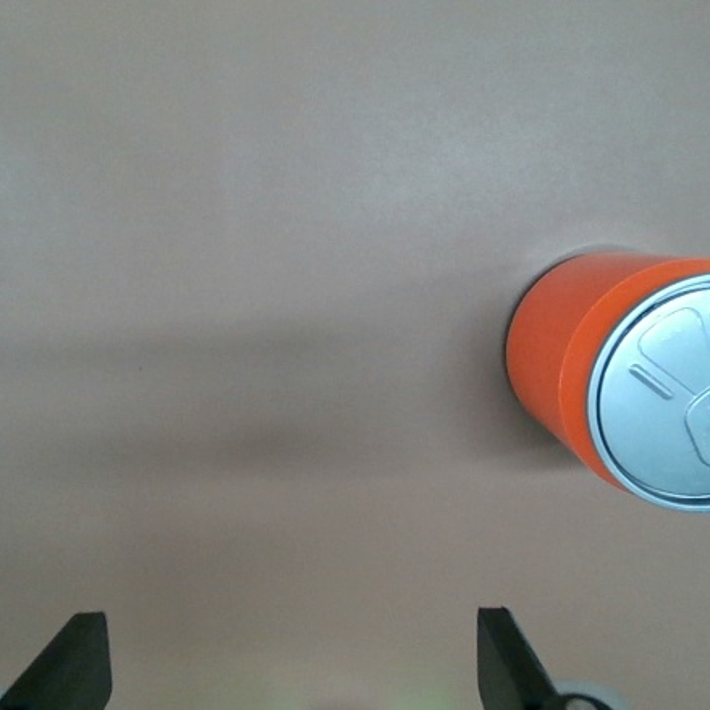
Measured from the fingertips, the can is 13.7 inches away.
